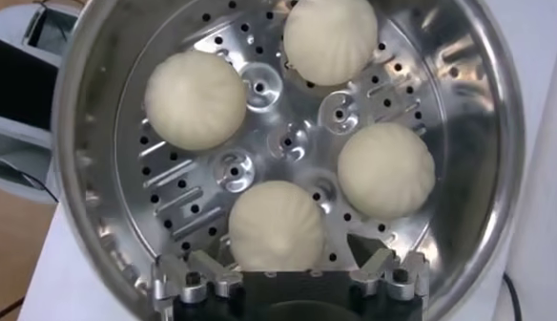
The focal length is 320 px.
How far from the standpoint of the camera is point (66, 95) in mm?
186

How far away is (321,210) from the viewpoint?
26.0 centimetres

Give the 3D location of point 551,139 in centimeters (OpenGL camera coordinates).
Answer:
(37.5, 2.8, -43.6)

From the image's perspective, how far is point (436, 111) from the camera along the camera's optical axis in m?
0.266

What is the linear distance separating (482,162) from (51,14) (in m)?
1.139

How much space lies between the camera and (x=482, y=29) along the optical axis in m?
0.216

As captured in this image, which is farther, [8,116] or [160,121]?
[8,116]

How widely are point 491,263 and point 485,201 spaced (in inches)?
1.58

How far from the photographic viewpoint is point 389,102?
0.269 meters

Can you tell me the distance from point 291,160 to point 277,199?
5.0cm

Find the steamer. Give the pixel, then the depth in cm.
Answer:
[498,160], 20.9 cm

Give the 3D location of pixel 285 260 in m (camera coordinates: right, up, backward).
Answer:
(0.005, -0.073, -0.227)

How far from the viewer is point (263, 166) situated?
258 millimetres

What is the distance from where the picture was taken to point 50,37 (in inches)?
36.39

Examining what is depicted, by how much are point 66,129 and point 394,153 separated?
8.45 inches

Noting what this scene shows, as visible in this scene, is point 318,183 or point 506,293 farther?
point 506,293

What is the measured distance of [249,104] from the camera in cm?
26.1

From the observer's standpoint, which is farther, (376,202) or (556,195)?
(556,195)
